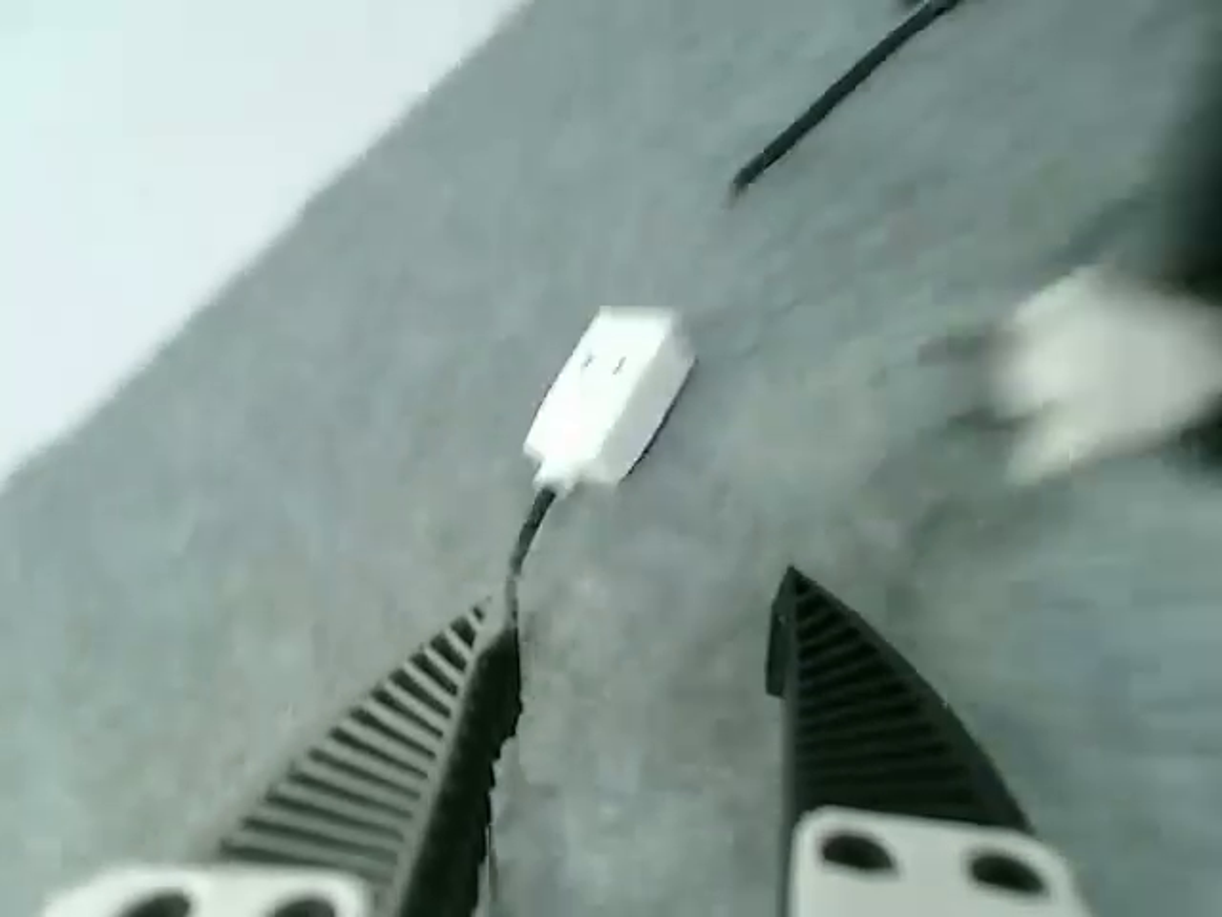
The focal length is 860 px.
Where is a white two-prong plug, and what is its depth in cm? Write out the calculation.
Pixel: (617, 386)
Endpoints: (562, 372), (655, 428)
Size in pixels = √((655 - 562)² + (428 - 372)²) = 109 px
Real size ≈ 3.2 cm
Distance = focal length × real size / size in pixels = 860 × 3.2 / 109 = 25.2 cm
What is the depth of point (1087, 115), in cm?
24.1
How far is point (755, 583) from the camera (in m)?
0.214
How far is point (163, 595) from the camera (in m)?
0.309
